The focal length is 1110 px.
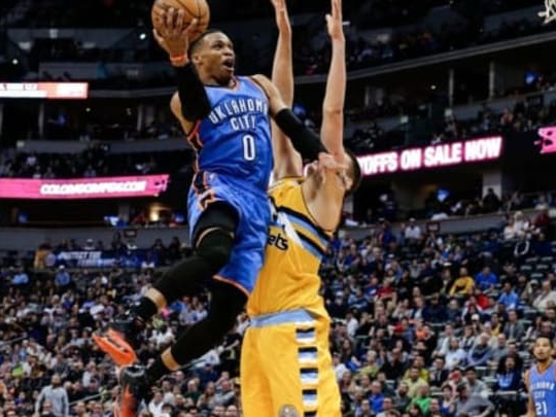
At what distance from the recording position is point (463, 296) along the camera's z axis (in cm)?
2367

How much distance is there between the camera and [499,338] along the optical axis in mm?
19470

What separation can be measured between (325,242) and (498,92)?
1366 inches

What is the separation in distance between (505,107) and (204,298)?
14512 millimetres

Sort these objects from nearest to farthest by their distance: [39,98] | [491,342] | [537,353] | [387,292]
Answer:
[537,353]
[491,342]
[387,292]
[39,98]

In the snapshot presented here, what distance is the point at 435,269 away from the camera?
26.5 metres

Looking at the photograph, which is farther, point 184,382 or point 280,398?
point 184,382

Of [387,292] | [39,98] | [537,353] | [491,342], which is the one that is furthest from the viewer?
[39,98]

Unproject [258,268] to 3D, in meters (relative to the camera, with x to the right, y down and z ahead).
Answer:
(-0.11, 0.34, 6.32)

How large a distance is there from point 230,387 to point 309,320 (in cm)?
1408

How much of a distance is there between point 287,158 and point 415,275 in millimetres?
20016

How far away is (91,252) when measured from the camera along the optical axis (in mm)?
41644

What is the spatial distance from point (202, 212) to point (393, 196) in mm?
34075

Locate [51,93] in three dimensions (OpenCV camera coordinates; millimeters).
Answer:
(-9757, -4979, 47758)

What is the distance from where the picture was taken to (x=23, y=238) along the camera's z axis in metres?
46.8

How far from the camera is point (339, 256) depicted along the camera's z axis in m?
31.5

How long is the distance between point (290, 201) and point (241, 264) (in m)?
0.73

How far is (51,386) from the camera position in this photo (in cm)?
2254

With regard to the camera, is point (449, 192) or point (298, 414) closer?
point (298, 414)

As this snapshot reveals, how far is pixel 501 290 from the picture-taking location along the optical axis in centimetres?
2330

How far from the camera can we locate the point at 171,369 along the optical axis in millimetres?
6234

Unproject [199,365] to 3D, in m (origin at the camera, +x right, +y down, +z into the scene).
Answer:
(-1.62, 3.23, 22.87)
